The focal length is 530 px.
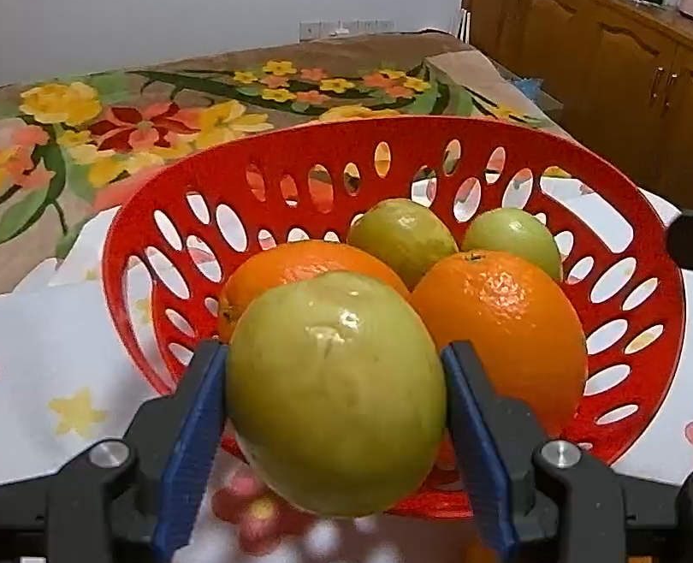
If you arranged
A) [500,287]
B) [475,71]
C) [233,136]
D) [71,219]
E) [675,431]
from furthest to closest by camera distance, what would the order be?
[475,71]
[233,136]
[71,219]
[675,431]
[500,287]

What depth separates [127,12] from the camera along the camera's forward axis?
1.671 metres

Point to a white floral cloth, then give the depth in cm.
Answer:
[3, 376], 24.7 cm

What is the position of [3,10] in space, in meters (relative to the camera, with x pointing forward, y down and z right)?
(1.459, -0.964, -1.290)

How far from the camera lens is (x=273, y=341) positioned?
105mm

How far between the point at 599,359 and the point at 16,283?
72.6 centimetres

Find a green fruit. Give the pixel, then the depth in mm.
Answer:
(337, 393), 100 mm

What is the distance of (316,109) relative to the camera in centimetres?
110.3

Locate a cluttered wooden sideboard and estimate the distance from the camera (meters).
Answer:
(645,50), 1.308 meters

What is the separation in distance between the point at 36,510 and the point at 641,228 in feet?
0.849

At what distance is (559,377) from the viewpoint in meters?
0.179

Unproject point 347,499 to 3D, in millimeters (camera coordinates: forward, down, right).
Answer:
(105, 46, 0)

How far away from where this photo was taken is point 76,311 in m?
0.289

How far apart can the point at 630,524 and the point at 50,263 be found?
2.308 feet

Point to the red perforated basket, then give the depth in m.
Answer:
(636, 324), 0.213 m

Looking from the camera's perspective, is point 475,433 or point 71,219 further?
point 71,219

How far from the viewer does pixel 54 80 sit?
110.2cm

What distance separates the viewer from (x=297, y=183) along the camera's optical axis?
0.296 m

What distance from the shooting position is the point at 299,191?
0.977 ft

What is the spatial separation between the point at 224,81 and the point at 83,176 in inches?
18.06

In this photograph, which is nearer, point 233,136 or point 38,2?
point 233,136
